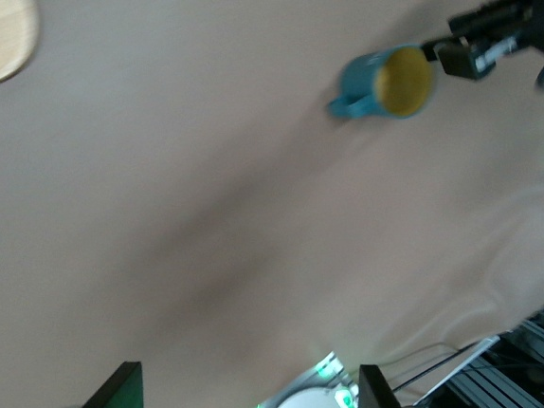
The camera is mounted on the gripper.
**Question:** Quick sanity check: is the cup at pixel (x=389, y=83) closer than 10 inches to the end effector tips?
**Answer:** No

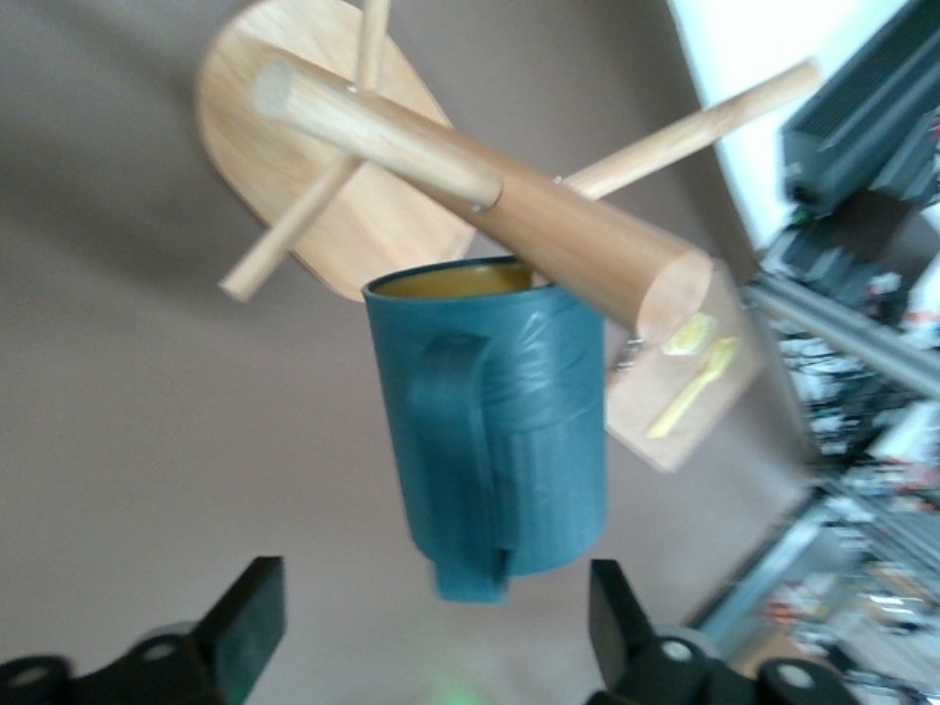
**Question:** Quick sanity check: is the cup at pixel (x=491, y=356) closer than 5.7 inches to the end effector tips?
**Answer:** Yes

